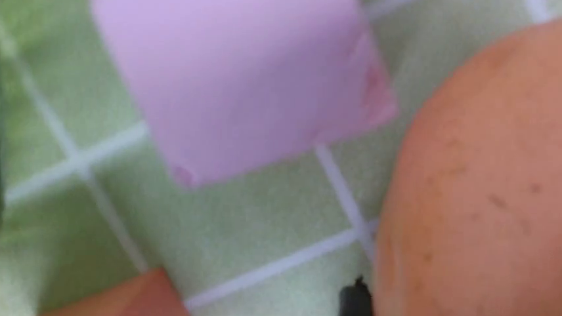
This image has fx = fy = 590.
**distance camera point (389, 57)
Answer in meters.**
It's about 0.113 m away.

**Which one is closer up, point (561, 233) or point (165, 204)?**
It looks like point (561, 233) is nearer.

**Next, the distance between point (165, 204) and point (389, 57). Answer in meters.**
About 0.054 m.

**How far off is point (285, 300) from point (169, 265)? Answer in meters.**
Roughly 0.026 m.

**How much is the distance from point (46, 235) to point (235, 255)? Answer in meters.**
Around 0.042 m, point to point.

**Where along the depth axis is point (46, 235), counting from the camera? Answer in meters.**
0.130 m or so.

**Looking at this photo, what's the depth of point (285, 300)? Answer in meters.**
Close to 0.126 m.

